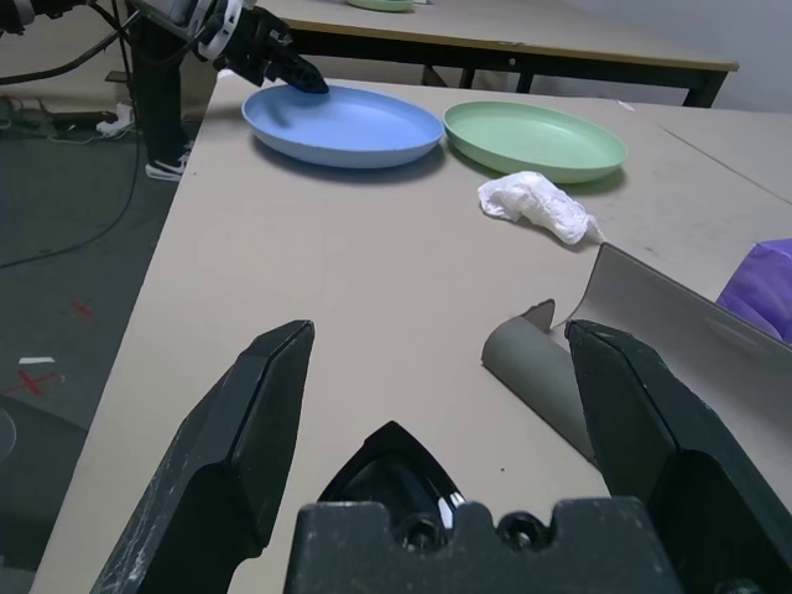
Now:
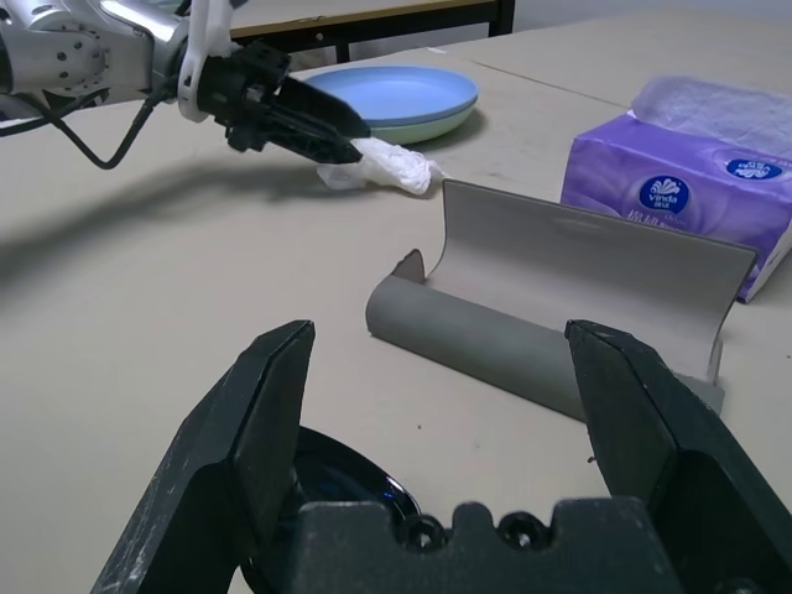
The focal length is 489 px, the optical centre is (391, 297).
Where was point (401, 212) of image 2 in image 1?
[544, 256]
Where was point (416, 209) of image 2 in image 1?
[561, 258]
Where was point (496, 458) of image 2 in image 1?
hidden
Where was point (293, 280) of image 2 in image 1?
[425, 286]
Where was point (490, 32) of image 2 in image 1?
[686, 101]
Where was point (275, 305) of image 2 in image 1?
[402, 303]
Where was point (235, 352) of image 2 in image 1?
[355, 333]
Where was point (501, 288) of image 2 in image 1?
hidden
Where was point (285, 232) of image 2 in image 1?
[429, 238]
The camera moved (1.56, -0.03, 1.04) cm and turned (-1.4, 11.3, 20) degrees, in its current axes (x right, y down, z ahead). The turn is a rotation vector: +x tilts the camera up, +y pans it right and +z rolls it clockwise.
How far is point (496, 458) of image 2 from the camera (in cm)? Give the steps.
In image 1: hidden, so can't triangulate
Depth ≈ 19.1 cm
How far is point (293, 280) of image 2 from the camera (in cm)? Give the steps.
In image 1: (425, 286)
Lens distortion: small
With the camera's turn undone = (425, 286) rotated by (1.4, -11.3, -20) degrees = (322, 280)
Parallax in x = 322 − 293 = 29 px
Pixels from centre = 322 − 391 = -69 px
Depth = (focal length × move right − pixels from centre × move ahead) ÷ parallax = (489 × 1.56 − (-69) × 1.04) ÷ 29 = (762.84 − (-71.76)) ÷ 29 = 834.6 ÷ 29 = 28.8 cm
